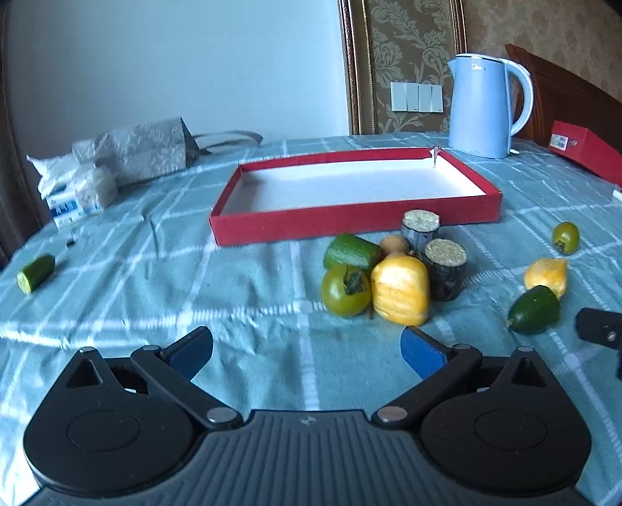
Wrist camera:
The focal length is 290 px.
the green tomato at pixel x=344, y=290 is the destination; in depth from the camera, the grey bag at pixel x=143, y=151 goes closer
The green tomato at pixel x=344, y=290 sits, compared with the grey bag at pixel x=143, y=151, to the right in the photo.
If the grey bag at pixel x=143, y=151 were picked up and set down at the yellow fruit at pixel x=400, y=285, it would have traveled across the image to the right.
Toward the yellow fruit at pixel x=400, y=285, the grey bag at pixel x=143, y=151 must move in the image in this vertical direction: down.
the on-screen vertical direction for getting the grey bag at pixel x=143, y=151 to the green tomato at pixel x=344, y=290 is down
the yellow fruit at pixel x=400, y=285 is the destination; in depth from the camera, the grey bag at pixel x=143, y=151 goes closer
